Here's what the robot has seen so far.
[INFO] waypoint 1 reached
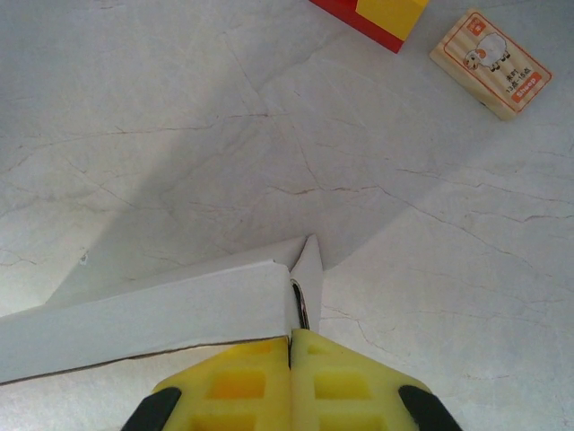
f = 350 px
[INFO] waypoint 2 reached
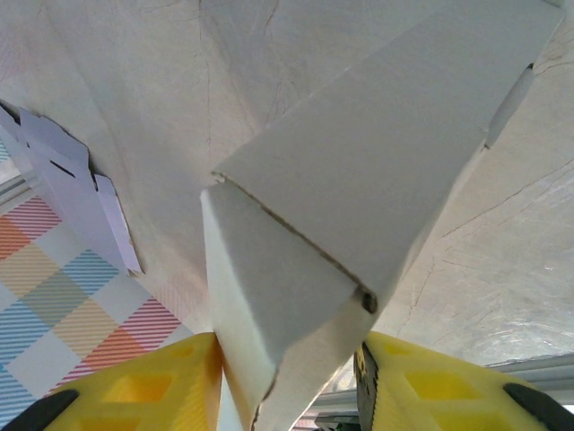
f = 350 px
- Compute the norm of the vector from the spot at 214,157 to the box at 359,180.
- 224 mm.
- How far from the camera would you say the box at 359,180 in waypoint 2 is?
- 66 mm.
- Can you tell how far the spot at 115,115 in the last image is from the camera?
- 331 mm.
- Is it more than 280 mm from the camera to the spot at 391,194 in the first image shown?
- No.
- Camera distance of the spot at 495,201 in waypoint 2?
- 163 mm.
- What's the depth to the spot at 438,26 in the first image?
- 207 mm.
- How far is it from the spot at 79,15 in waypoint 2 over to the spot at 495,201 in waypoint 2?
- 310 mm.
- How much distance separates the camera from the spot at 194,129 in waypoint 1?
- 228 mm.
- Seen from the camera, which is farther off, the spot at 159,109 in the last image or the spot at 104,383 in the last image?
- The spot at 159,109 in the last image.
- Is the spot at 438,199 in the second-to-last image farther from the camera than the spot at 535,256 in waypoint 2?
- Yes.
